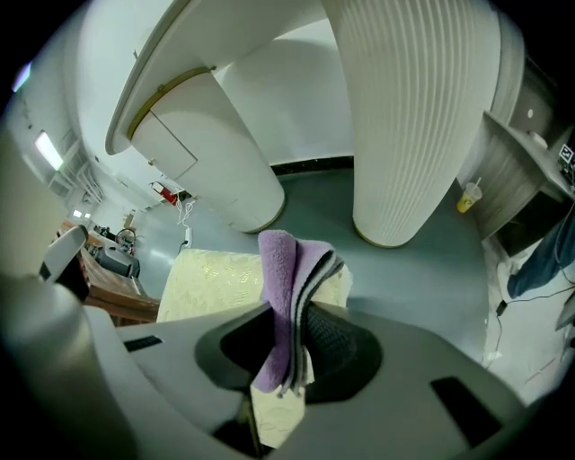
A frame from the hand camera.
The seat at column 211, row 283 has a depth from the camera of 169 mm.
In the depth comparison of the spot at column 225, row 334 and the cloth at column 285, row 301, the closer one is the spot at column 225, row 334.
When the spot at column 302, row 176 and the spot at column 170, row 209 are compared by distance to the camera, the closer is the spot at column 302, row 176.
